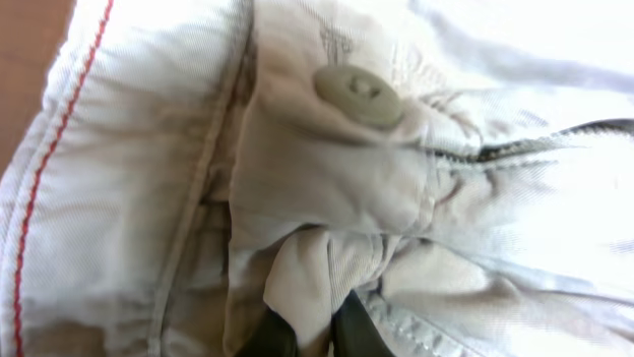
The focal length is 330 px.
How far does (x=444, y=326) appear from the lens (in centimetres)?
10.7

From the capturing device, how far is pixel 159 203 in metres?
0.095

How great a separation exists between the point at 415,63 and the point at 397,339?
90mm

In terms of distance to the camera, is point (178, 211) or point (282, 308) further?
point (178, 211)

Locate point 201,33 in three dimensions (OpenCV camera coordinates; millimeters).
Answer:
(-34, -42, 95)

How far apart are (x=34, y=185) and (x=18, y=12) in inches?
1.75

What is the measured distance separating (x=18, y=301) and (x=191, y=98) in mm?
72

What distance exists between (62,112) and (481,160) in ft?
0.414

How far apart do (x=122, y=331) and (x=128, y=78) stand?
0.238 feet

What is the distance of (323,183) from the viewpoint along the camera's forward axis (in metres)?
0.096

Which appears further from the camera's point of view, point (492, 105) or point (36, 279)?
point (492, 105)

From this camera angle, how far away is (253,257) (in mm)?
94

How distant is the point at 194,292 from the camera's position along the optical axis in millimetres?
97

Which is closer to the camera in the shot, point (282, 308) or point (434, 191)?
point (282, 308)

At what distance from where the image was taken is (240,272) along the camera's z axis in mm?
93

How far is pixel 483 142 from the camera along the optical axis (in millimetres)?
109

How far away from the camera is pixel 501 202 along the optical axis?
0.106 metres

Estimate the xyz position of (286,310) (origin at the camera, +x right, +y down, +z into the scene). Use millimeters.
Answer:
(-7, 29, 71)

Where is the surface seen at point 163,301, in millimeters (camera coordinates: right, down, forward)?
(-45, 36, 96)

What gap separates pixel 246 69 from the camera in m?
0.099

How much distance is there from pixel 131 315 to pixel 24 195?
1.70 inches
